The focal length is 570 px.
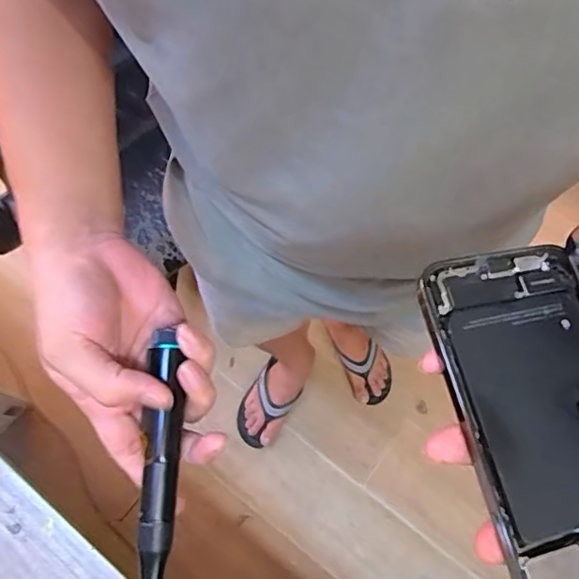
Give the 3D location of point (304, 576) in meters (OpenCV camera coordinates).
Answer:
(0.034, 0.615, 1.228)

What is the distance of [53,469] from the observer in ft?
4.129

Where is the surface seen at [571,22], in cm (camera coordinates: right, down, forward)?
(9.8, -9.3, 19.0)

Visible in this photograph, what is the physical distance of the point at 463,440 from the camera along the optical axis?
21.4 centimetres

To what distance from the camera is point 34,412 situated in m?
1.305

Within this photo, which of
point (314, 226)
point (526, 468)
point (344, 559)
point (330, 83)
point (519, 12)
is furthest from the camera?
point (344, 559)

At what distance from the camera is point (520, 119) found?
0.783 feet

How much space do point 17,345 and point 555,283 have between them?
5.067ft

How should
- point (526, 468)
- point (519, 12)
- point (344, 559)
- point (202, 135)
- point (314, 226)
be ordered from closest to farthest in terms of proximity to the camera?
point (519, 12)
point (526, 468)
point (202, 135)
point (314, 226)
point (344, 559)

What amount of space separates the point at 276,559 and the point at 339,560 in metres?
0.143

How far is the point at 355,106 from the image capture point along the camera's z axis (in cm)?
24.7

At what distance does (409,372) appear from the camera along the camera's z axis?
4.725 feet

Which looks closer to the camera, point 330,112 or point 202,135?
point 330,112

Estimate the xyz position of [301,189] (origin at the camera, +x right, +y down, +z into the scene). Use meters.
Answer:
(0.007, -0.056, 0.317)

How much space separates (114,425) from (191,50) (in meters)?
0.229

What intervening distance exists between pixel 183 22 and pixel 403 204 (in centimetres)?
14.6

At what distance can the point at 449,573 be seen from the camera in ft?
4.098

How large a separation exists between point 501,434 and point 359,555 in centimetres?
118.8

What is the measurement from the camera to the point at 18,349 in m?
1.531

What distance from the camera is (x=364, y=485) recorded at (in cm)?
128.5

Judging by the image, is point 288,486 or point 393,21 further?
point 288,486

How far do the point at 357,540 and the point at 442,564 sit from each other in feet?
0.648

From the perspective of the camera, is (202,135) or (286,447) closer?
(202,135)
